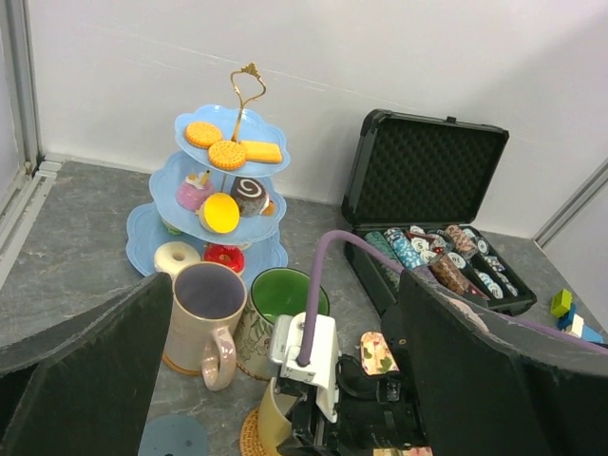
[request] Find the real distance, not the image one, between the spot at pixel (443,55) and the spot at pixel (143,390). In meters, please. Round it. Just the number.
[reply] 0.78
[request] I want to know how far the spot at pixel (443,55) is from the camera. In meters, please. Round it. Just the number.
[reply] 0.74
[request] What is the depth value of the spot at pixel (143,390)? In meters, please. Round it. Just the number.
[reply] 0.12
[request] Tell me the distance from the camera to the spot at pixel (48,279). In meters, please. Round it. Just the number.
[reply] 0.54
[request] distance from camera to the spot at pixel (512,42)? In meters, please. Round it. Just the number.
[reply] 0.74
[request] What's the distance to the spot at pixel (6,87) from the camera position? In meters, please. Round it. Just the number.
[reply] 0.62
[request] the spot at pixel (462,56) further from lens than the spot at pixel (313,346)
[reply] yes
